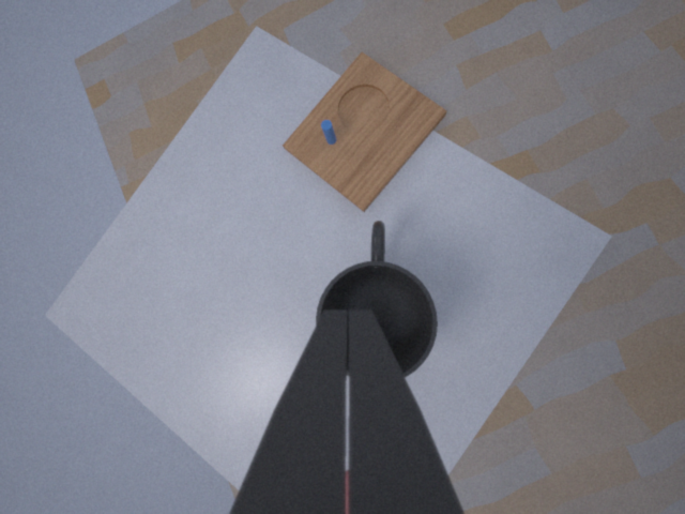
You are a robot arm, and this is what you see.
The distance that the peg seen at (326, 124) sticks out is 3.0 cm.
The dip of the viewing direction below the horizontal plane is 80 deg.
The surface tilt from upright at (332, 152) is 90 deg.
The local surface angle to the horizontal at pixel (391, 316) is 0 deg.
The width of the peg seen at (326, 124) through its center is 1.0 cm.
